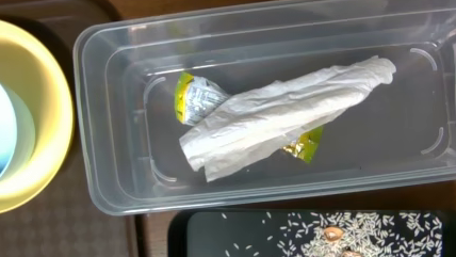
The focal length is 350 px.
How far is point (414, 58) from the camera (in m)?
0.33
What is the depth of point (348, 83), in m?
0.30
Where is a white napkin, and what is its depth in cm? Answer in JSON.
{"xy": [276, 99], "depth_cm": 29.9}
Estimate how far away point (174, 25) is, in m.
0.24
